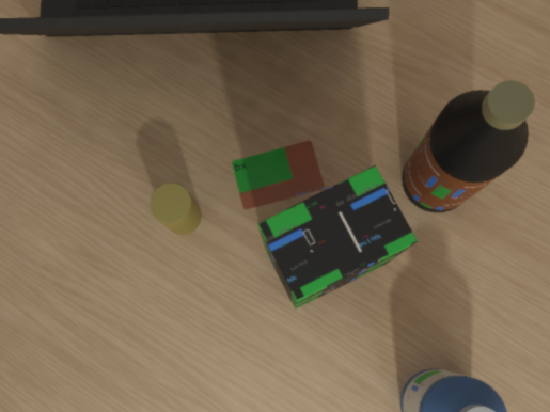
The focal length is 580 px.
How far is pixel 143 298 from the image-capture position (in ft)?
1.915

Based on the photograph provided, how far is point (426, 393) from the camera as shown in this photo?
1.554 ft

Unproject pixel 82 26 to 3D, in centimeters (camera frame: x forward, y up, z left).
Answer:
(43.2, 13.2, 14.2)

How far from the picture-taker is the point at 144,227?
1.966 ft

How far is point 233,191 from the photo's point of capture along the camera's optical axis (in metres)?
0.605

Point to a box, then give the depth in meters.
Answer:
(335, 237), 0.428 meters

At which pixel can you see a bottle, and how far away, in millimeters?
(469,146), 441 millimeters

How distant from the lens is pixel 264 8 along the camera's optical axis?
2.080ft

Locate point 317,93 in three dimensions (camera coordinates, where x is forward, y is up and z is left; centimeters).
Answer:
(62.5, 11.7, -4.4)

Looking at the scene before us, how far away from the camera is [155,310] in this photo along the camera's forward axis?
58.1 centimetres

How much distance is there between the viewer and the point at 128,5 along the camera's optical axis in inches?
25.14

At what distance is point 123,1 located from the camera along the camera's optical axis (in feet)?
2.099
